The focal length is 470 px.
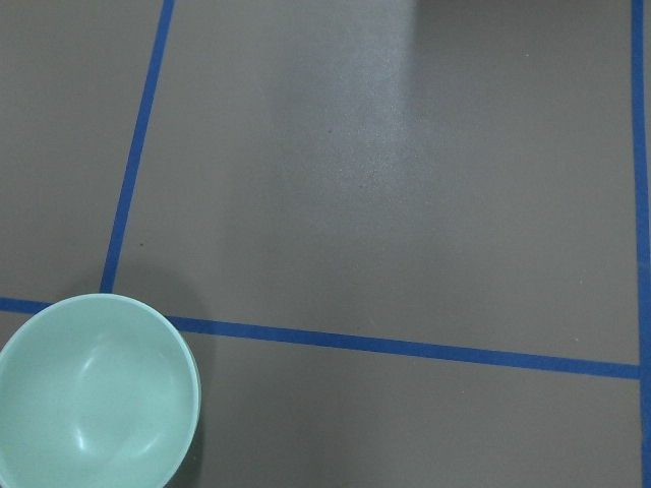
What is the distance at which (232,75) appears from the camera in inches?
15.61

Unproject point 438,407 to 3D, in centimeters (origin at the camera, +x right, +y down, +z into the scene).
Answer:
(8.2, 11.7, 33.7)

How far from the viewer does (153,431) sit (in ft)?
1.083

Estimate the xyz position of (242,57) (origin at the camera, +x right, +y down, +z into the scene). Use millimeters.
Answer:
(-69, -158, 400)

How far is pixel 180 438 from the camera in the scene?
304 millimetres

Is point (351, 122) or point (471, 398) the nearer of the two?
point (471, 398)

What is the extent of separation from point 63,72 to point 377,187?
0.285m

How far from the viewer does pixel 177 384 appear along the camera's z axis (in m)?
0.331

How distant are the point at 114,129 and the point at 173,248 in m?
0.115

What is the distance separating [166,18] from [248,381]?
0.315 metres

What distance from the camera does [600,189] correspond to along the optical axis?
36.6 centimetres

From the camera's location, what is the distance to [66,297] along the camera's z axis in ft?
1.182

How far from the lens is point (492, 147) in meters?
0.377

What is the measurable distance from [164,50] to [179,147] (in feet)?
0.302

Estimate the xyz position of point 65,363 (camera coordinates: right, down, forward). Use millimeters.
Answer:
(-181, 84, 330)

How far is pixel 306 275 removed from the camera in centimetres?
36.0

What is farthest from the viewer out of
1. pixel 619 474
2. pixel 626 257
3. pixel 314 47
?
pixel 314 47

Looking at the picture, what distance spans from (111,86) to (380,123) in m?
0.229

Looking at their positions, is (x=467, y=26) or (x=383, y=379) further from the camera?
(x=467, y=26)

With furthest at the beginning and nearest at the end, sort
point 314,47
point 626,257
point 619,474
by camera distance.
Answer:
point 314,47
point 626,257
point 619,474

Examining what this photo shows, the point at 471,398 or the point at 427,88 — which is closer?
the point at 471,398

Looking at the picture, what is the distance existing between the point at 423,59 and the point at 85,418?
0.381 metres

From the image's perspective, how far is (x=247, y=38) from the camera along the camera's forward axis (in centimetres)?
40.4
